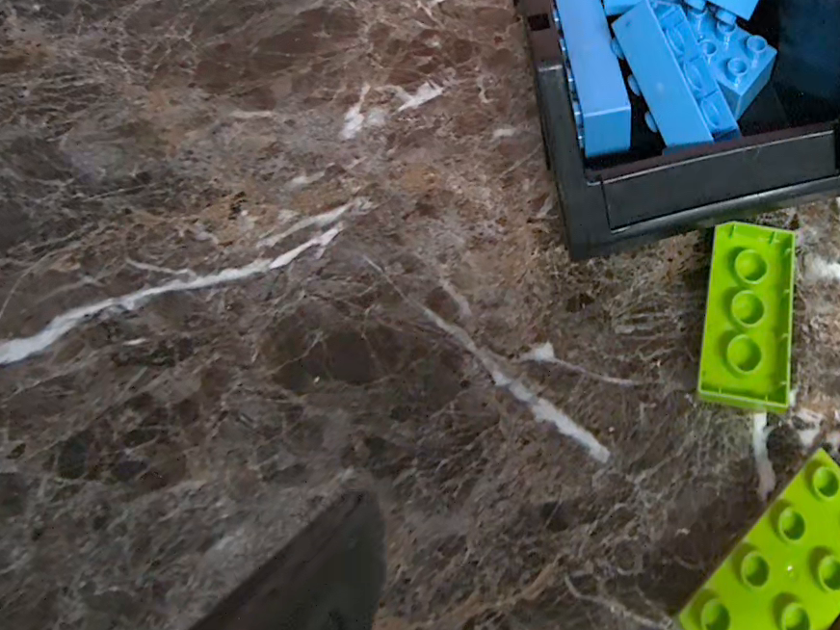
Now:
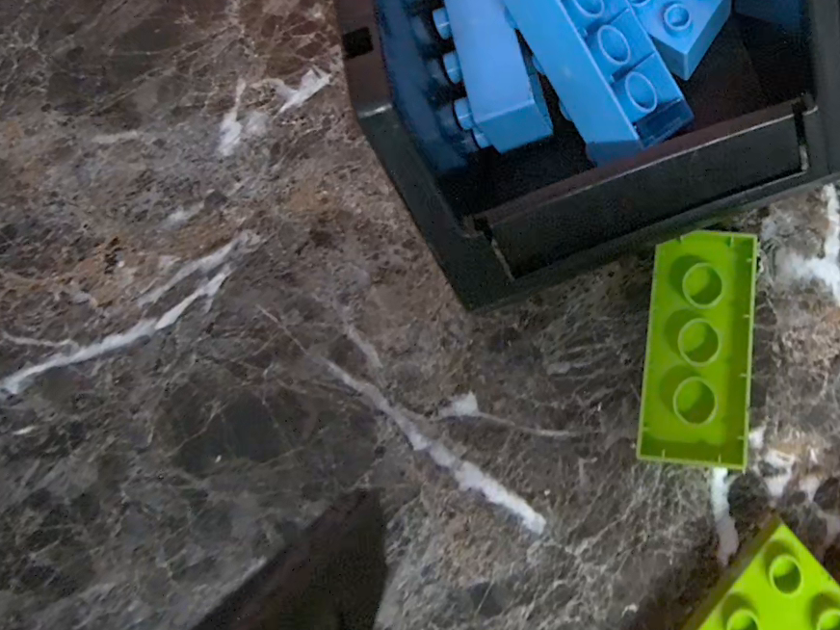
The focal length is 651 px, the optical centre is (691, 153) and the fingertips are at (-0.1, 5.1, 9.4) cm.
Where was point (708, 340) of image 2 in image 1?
[755, 309]
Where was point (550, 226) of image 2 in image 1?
[647, 191]
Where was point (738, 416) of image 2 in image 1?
[781, 368]
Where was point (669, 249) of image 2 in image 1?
[726, 235]
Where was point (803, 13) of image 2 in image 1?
out of view
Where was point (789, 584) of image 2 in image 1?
[828, 491]
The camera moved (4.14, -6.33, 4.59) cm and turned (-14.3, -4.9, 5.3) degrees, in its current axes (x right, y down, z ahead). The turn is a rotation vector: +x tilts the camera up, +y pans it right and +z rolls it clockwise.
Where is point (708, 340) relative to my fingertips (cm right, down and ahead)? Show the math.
Same point in image 1: (755, 309)
Lens distortion: small
Without the rotation = (755, 309) rotated by (14.3, 4.9, -5.3) degrees = (816, 136)
Shift in y = 136 - 340 = -204 px
Pixels from centre = 136 - 153 = -17 px
Depth = (focal length × move down - pixels from centre × move ahead) / shift = (651 × (-6.33) - (-17) × 4.59) / (-204) = (-4120.83 - (-78.03)) / (-204) = -4042.8 / (-204) = 19.8 cm
Right of the camera ≈ 0.5 cm
Down from the camera ≈ 5.3 cm
From the fingertips = (right, down, depth) - fingertips = (0.5, 5.3, 19.8) - (-0.1, 5.1, 9.4) = (0.6, 0.2, 10.4) cm
Would closing now pinch that exact spot? no
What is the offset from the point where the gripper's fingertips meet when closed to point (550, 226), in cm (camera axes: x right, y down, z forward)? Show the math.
Same point in image 1: (647, 191)
Lens distortion: small
Without the rotation = (647, 191) rotated by (14.3, 4.9, -5.3) degrees = (699, 29)
Shift in y = 29 - 226 = -197 px
Pixels from centre = 29 - 153 = -124 px
Depth = (focal length × move down - pixels from centre × move ahead) / shift = (651 × (-6.33) - (-124) × 4.59) / (-197) = (-4120.83 - (-569.16)) / (-197) = -3551.67 / (-197) = 18.0 cm
Right of the camera = (x - centre x) × depth / focal length = (550 - 691) × 18.0 / 651 = -3.9 cm
Down from the camera = (y - centre y) × depth / focal length = (226 - 153) × 18.0 / 651 = 2.0 cm
From the fingertips = (right, down, depth) - fingertips = (-3.9, 2.0, 18.0) - (-0.1, 5.1, 9.4) = (-3.8, -3.1, 8.6) cm
Would closing now pinch that exact spot? no
